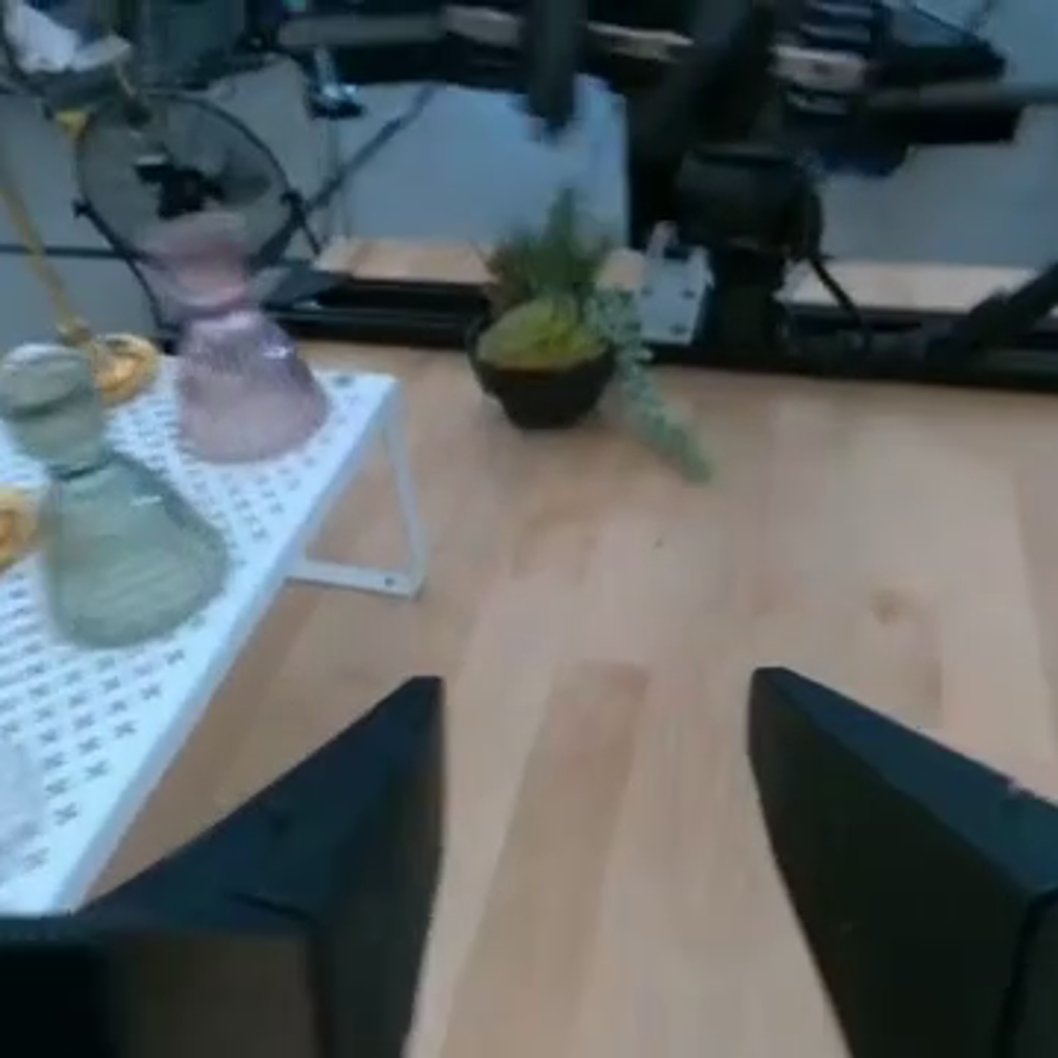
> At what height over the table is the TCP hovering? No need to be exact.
29cm.
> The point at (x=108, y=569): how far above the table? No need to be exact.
16cm.
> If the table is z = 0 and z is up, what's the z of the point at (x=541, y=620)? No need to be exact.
0cm.
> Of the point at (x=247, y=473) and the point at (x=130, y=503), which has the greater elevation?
The point at (x=130, y=503).
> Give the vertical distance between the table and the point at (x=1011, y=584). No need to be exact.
0cm.
